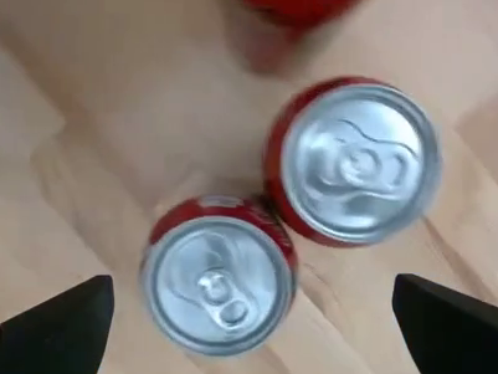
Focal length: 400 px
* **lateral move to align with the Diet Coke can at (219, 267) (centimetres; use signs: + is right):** -1
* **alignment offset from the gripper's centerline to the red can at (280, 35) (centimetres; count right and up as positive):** 3, 7
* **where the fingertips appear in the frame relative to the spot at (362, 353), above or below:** above
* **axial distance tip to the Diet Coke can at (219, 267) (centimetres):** 3
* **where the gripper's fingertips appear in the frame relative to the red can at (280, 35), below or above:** below
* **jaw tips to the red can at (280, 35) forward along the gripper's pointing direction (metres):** 0.18
